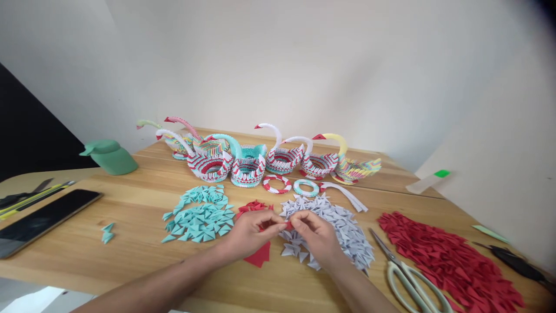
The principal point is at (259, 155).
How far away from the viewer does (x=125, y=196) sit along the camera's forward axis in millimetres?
376

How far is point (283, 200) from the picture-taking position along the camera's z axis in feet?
1.348

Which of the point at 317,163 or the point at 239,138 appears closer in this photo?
the point at 317,163

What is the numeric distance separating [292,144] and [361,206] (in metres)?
0.424

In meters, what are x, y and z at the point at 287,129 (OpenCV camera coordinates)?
(0.142, -0.177, 0.687)

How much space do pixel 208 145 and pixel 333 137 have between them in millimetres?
463

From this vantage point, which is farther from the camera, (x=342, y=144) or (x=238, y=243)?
(x=342, y=144)

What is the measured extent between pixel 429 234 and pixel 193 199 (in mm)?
619

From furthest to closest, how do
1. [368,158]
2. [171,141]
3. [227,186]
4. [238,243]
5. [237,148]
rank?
[368,158] → [171,141] → [227,186] → [237,148] → [238,243]

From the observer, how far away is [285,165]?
18.31 inches

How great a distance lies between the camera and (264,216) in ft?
0.782

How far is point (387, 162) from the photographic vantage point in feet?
2.375

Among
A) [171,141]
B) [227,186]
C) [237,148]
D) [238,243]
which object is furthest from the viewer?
[171,141]

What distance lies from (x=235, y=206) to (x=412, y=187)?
67.7 cm

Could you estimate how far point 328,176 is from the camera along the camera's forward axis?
1.783ft

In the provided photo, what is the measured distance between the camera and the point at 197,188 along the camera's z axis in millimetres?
405

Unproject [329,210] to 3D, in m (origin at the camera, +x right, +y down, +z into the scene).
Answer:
(0.193, 0.200, 0.377)

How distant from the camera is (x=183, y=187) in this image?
0.421 meters

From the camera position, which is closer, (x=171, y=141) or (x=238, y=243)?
(x=238, y=243)

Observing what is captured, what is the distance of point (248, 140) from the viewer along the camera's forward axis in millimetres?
755

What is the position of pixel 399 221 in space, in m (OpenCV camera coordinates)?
(0.393, 0.243, 0.380)

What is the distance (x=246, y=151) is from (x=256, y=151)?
4.1 cm

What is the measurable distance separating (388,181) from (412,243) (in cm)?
31.8
